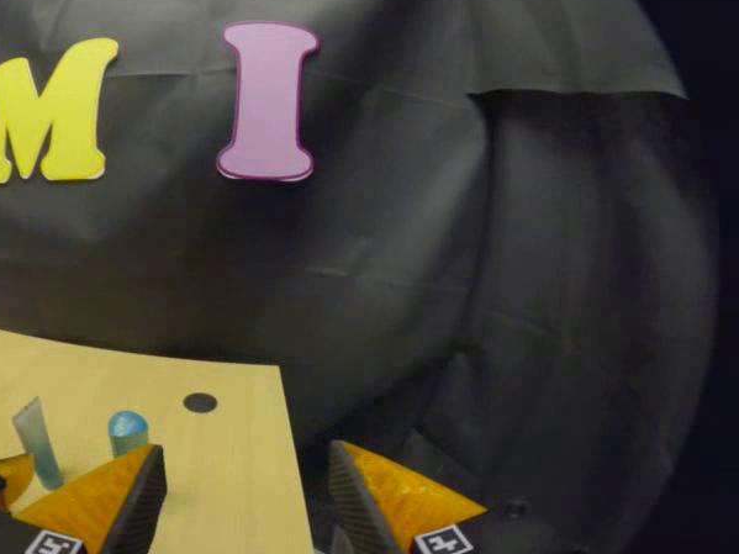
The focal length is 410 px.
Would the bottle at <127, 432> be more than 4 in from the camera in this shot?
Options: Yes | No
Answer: Yes
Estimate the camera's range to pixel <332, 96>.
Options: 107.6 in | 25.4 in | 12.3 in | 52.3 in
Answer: 25.4 in
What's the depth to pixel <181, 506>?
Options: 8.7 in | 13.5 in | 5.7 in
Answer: 13.5 in
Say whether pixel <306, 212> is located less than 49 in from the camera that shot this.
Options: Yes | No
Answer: Yes
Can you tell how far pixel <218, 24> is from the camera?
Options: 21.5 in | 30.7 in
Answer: 21.5 in
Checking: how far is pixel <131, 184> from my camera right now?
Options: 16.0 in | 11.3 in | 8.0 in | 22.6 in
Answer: 22.6 in
